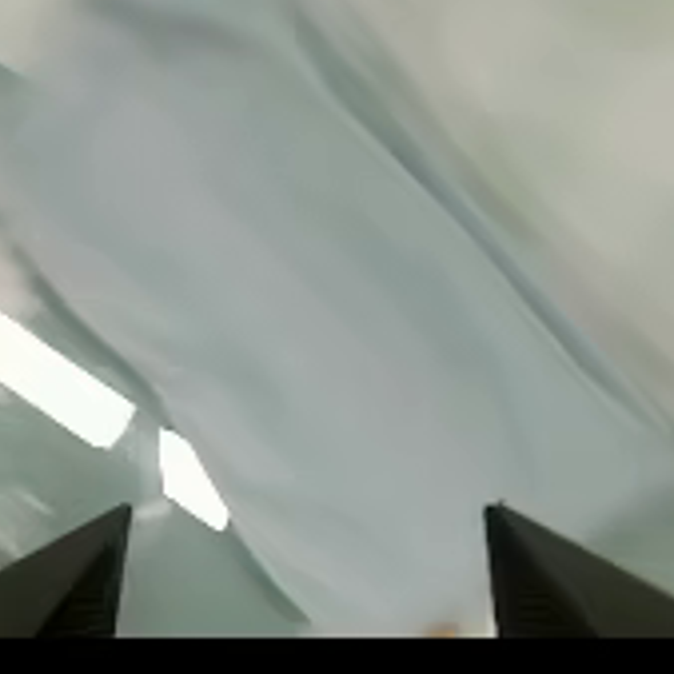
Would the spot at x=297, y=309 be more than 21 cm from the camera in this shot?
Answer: yep
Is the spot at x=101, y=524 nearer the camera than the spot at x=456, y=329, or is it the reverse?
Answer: the spot at x=101, y=524
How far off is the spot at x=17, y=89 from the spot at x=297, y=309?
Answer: around 19.5 cm
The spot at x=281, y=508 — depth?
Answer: around 43.5 cm
